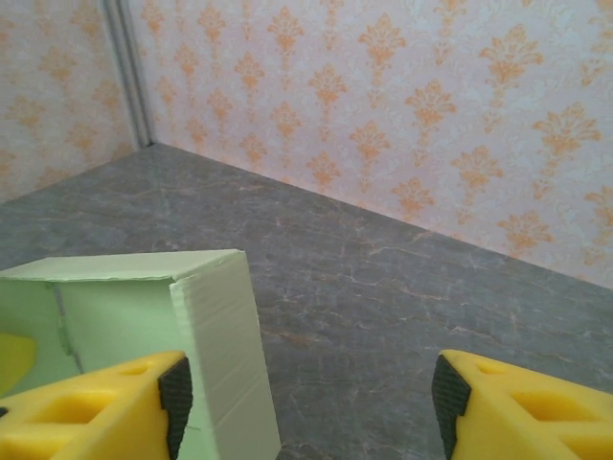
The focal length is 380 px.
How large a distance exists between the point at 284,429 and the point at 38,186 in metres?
0.635

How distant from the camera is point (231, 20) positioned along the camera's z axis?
0.549 meters

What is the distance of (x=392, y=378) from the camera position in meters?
0.322

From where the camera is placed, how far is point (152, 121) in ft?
2.515

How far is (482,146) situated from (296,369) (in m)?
0.320

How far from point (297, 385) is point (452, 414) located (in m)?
0.253

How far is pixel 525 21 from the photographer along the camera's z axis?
0.356 meters

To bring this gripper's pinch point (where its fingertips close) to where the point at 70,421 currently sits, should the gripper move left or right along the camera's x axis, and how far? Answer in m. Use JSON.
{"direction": "left", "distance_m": 0.047}

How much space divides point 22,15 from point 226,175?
38.1 cm

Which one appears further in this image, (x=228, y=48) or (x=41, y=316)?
(x=228, y=48)

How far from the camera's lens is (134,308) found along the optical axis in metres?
0.204

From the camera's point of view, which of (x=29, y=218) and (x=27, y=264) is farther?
(x=29, y=218)

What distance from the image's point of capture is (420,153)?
47.6 centimetres

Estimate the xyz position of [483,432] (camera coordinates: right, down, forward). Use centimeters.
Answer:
(3.2, 3.8, 6.9)

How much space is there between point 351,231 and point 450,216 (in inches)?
5.15

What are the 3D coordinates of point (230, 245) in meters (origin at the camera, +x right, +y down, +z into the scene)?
(-0.101, 0.024, 0.474)

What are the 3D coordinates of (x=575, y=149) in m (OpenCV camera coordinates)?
(0.271, -0.080, 0.380)

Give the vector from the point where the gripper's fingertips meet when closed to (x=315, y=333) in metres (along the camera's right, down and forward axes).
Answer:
(0.005, 0.067, 0.268)

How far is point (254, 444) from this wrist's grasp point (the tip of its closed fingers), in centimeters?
9.5

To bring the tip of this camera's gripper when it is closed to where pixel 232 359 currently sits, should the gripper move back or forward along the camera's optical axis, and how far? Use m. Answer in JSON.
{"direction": "forward", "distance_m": 0.058}

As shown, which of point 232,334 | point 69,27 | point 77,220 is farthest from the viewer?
point 69,27

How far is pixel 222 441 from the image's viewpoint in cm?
14.4

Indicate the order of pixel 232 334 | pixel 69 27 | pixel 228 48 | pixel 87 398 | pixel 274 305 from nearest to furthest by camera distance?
pixel 87 398 < pixel 232 334 < pixel 274 305 < pixel 228 48 < pixel 69 27

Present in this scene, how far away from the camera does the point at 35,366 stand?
0.216 meters

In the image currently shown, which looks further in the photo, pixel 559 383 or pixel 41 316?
pixel 41 316

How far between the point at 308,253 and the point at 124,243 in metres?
0.234

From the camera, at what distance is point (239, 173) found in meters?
0.641
